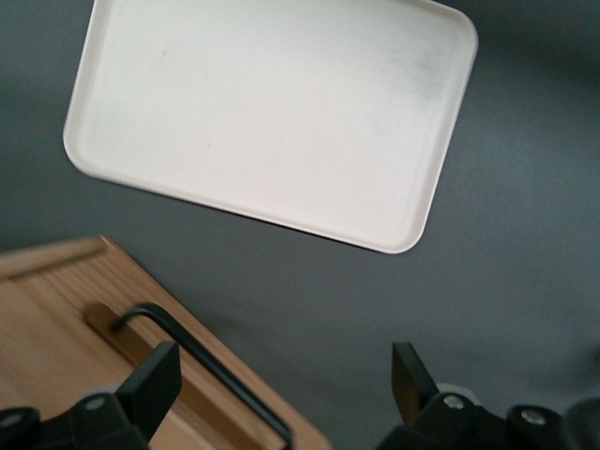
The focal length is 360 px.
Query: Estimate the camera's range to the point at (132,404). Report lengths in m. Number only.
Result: 0.107
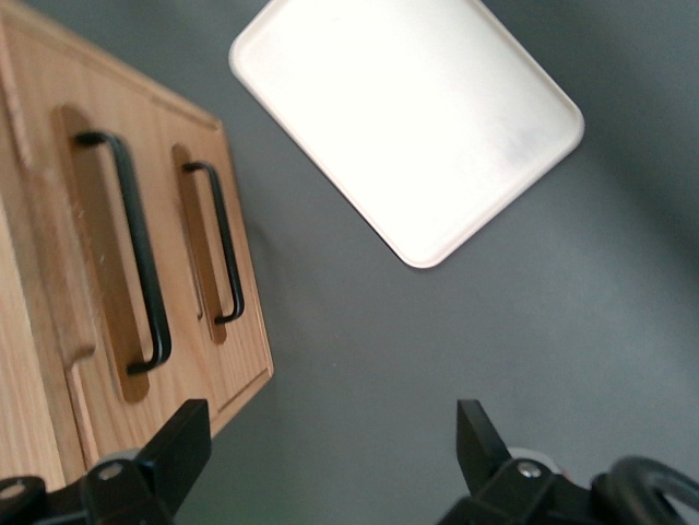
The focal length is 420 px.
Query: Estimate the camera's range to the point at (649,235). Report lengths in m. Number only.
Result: 0.490
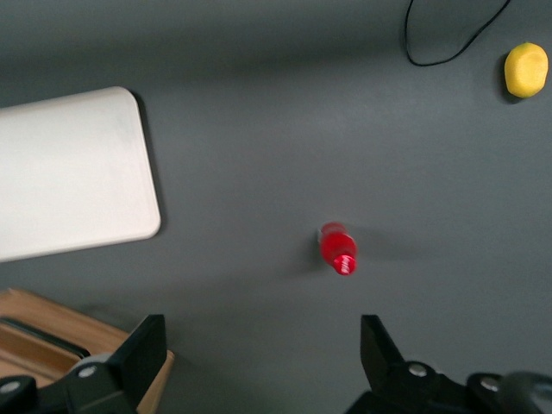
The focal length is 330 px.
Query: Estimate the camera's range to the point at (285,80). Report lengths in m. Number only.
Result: 0.570
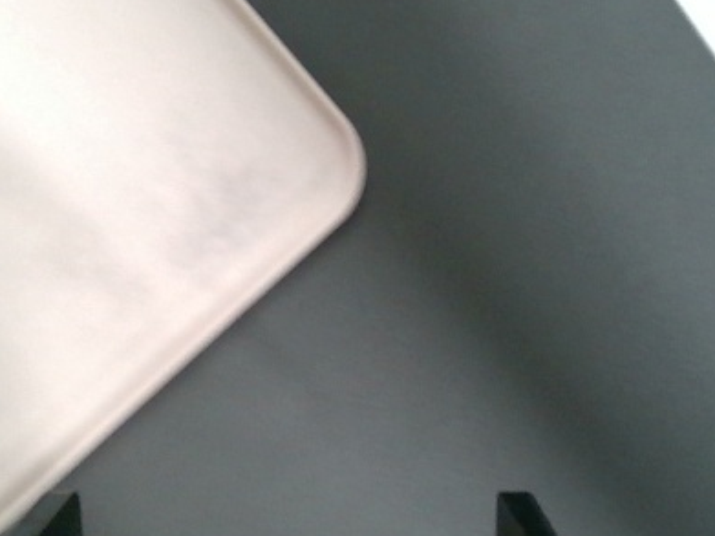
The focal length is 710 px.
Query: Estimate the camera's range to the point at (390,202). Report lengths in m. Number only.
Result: 0.352
